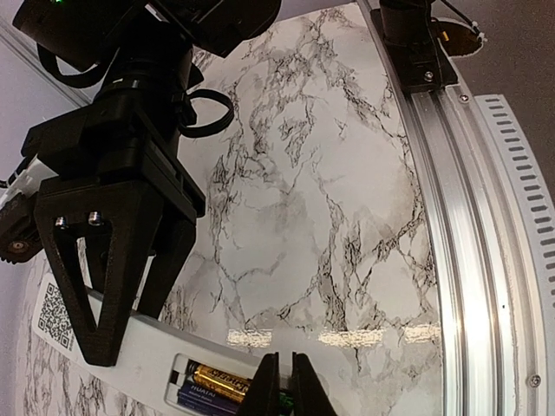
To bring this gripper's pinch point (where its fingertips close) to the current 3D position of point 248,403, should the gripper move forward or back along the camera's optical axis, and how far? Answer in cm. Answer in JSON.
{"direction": "back", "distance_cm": 3.0}

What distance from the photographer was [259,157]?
0.32m

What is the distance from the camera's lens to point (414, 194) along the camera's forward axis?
0.24 meters

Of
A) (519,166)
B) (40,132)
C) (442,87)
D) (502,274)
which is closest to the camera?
(40,132)

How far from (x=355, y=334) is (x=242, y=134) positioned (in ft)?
0.85

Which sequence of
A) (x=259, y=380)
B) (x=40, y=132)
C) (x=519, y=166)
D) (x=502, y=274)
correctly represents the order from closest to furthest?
(x=259, y=380) < (x=40, y=132) < (x=502, y=274) < (x=519, y=166)

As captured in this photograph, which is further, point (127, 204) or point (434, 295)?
point (434, 295)

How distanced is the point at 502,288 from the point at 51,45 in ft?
1.12

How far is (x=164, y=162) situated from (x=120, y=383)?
0.328 ft

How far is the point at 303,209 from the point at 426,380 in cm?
18.5

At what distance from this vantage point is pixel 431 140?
0.26 meters

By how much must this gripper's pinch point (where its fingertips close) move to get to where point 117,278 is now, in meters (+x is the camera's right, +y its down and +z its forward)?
(-0.066, -0.028, 0.007)

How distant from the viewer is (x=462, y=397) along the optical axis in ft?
0.53

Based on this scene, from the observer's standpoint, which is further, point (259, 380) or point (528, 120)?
point (528, 120)

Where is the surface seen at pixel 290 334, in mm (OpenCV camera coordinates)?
(7, 101, 231)

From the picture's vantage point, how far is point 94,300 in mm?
109

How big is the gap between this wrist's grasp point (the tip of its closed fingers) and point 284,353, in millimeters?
148

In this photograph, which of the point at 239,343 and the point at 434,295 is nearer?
the point at 434,295

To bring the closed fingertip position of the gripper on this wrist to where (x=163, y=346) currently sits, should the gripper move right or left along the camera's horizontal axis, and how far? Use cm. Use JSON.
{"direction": "left", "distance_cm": 4.8}

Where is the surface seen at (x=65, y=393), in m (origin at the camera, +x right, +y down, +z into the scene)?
(-0.319, 0.262, 0.291)

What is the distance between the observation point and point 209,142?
367 millimetres

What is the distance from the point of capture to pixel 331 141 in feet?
0.97

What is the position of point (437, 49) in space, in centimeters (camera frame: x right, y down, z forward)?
(18.5, -19.6, 27.8)

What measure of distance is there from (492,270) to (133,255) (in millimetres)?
244

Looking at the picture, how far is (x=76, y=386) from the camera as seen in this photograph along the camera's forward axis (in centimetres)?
28.9

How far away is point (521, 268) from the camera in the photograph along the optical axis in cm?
17.9

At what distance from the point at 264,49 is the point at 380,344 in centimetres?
43.7
